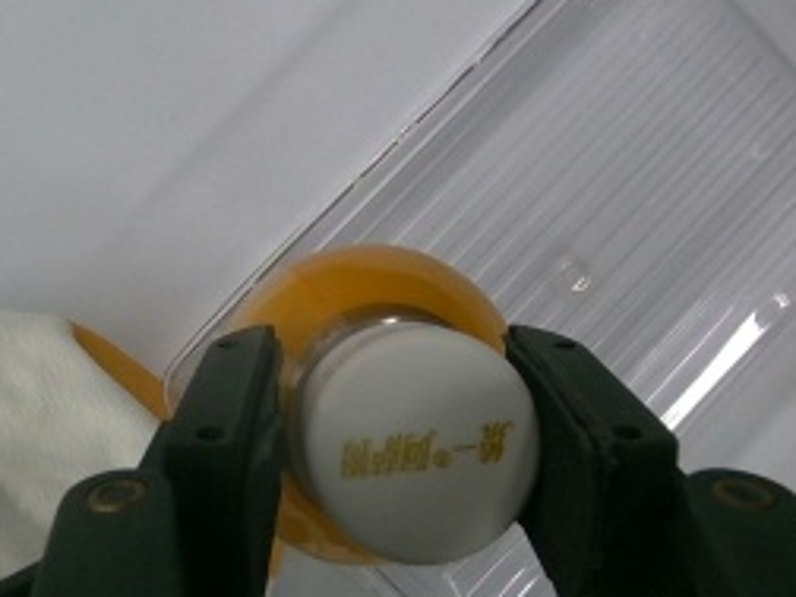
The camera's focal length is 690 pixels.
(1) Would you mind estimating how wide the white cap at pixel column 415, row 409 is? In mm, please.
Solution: 31
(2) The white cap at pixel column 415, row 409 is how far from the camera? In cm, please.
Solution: 8.8
